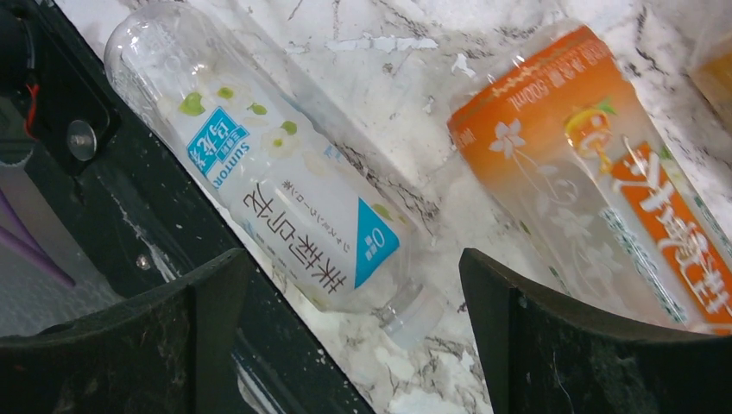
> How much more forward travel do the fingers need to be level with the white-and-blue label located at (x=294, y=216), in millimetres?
22 millimetres
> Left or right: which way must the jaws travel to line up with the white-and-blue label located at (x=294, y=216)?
Left
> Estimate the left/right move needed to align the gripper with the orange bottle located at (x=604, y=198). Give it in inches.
Right by 3.4 inches
